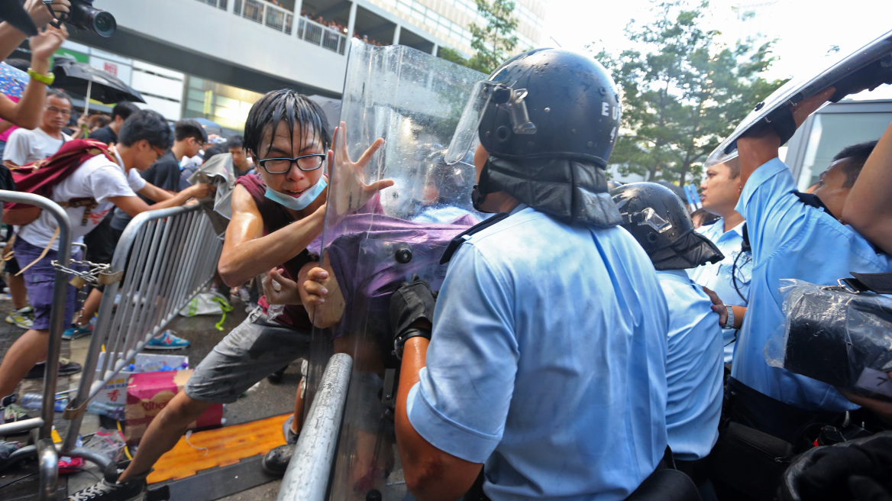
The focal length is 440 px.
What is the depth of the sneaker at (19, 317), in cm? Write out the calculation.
Edges: (6, 317), (33, 317)
True size across the line of sight ~ 25.8 cm
Apparent size = 33 - 6 = 27 px
Depth = focal length * true size / apparent size = 440 * 25.8 / 27 = 420.4 cm
